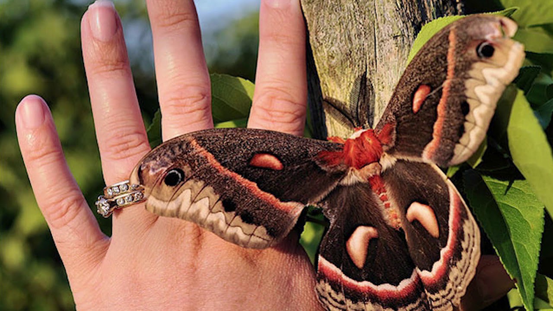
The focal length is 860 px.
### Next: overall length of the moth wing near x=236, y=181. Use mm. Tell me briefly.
I make the moth wing near x=236, y=181 about 64 millimeters.

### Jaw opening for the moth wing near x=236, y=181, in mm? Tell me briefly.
Just about 35 millimeters.

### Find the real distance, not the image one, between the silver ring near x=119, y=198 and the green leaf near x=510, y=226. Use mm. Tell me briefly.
I get 142 millimeters.

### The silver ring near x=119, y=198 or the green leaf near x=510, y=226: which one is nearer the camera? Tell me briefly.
The green leaf, I think.

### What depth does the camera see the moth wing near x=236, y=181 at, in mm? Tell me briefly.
264 millimeters or so.

